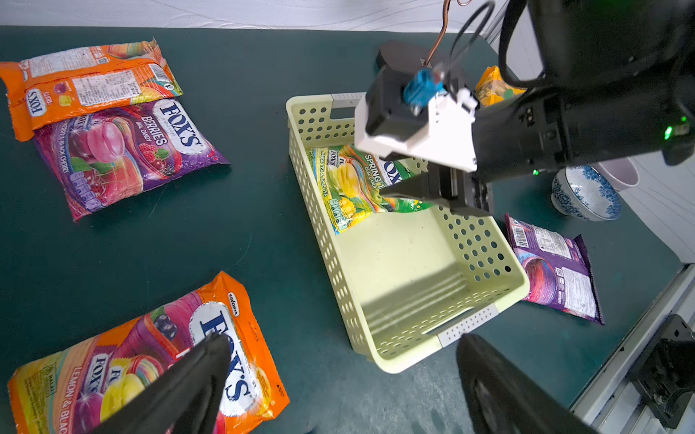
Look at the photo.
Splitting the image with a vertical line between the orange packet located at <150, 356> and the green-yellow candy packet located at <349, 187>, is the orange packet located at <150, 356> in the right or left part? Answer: left
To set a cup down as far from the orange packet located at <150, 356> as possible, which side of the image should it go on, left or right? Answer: right
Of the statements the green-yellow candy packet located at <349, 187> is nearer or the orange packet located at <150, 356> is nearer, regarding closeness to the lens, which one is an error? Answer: the green-yellow candy packet is nearer
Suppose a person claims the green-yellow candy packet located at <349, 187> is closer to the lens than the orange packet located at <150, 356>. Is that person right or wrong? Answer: wrong
